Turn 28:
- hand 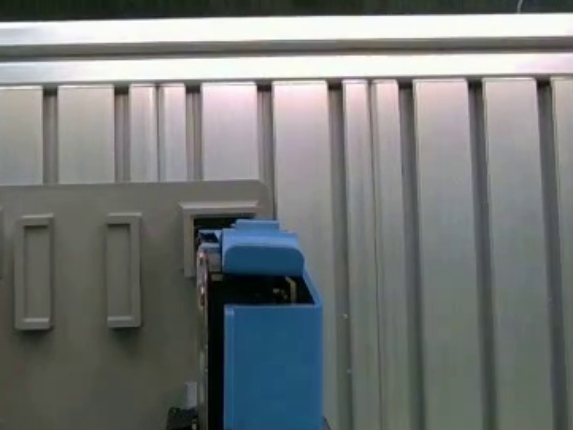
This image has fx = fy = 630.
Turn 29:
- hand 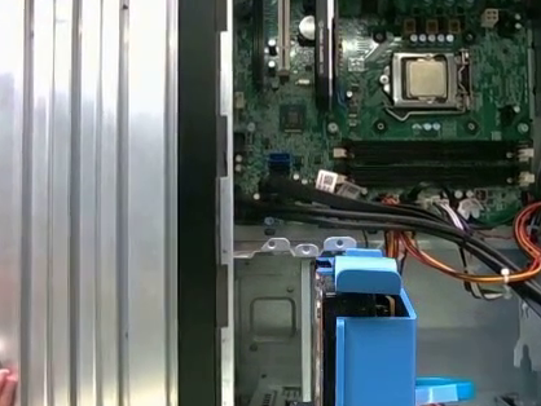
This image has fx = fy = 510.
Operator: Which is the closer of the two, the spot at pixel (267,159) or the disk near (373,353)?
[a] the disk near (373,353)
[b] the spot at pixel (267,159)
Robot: a
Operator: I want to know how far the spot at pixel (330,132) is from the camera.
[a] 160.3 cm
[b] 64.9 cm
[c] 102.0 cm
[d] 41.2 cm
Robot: d
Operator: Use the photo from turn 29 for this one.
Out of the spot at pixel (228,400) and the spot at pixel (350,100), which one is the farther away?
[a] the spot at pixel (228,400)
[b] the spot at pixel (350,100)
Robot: b
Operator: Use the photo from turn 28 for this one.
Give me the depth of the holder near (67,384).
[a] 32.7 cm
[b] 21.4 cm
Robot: a
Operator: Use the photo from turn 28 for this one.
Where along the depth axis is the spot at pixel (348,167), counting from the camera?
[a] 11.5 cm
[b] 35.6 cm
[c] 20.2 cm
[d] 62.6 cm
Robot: b
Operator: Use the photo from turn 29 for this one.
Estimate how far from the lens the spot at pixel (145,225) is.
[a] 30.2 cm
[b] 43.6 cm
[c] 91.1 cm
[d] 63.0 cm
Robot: b
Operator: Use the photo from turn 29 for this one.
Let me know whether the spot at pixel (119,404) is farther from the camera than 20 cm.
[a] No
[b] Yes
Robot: b
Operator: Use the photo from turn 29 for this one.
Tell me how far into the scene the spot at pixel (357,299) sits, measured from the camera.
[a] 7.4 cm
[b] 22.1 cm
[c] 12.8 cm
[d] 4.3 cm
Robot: c
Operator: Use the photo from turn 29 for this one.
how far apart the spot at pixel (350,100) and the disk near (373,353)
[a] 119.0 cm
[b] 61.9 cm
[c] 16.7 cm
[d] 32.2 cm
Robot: d
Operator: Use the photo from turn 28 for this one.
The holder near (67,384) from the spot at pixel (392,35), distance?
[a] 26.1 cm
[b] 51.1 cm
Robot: a
